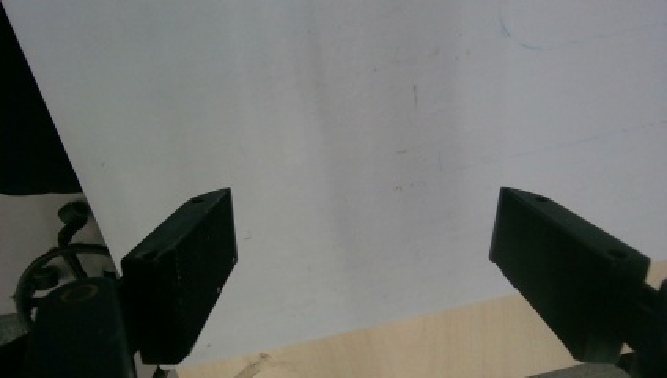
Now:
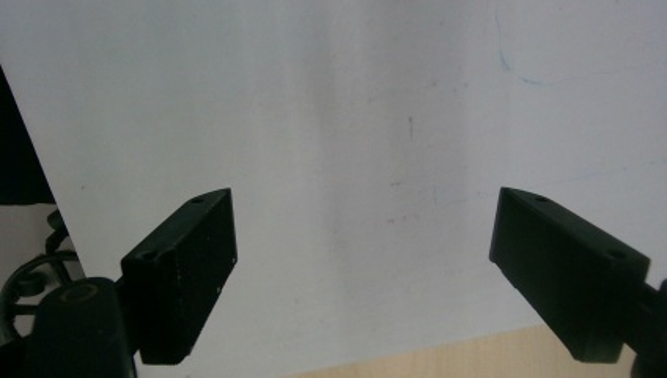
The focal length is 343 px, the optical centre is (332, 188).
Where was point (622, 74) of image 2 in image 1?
[620, 37]
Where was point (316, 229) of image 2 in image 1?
[327, 198]
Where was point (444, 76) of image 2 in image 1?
[446, 44]
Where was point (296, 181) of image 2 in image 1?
[306, 152]
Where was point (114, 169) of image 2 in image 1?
[131, 145]
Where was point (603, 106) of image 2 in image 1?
[602, 69]
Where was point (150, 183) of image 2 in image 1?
[166, 158]
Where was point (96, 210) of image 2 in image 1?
[116, 185]
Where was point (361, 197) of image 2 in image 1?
[368, 166]
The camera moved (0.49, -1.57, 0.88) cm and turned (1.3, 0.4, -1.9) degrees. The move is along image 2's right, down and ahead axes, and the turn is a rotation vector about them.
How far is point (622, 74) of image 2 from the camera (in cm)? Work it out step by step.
In image 1: (620, 37)
Lens distortion: small
With the camera's turn undone = (620, 37) rotated by (-1.3, -0.4, 1.9) degrees = (618, 56)
Disparity in y = 56 − 74 = -18 px
Pixels from centre = 56 − 188 = -132 px
Depth = (focal length × move down − pixels from centre × move ahead) / disparity = (343 × (-1.57) − (-132) × 0.88) / (-18) = (-538.51 − (-116.16)) / (-18) = -422.35 / (-18) = 23.5 cm
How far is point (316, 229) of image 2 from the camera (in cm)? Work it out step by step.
In image 1: (327, 198)
Lens distortion: small
With the camera's turn undone = (327, 198) rotated by (-1.3, -0.4, 1.9) degrees = (324, 206)
Disparity in y = 206 − 229 = -23 px
Pixels from centre = 206 − 188 = 18 px
Depth = (focal length × move down − pixels from centre × move ahead) / disparity = (343 × (-1.57) − 18 × 0.88) / (-23) = (-538.51 − 15.84) / (-23) = -554.35 / (-23) = 24.1 cm
